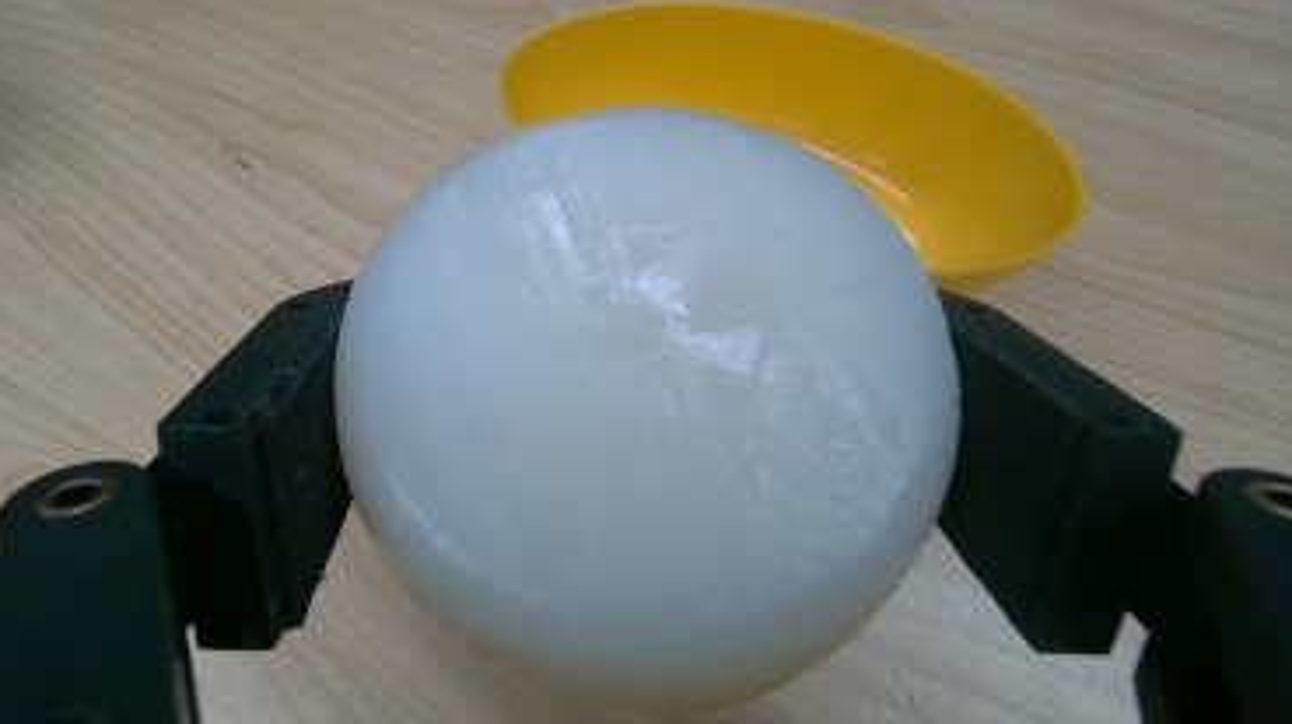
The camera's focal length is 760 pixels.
> What does the white ball measure across? A rough figure will do.
6 cm
> Who's closer to the camera, the white ball or the yellow bowl?
The white ball
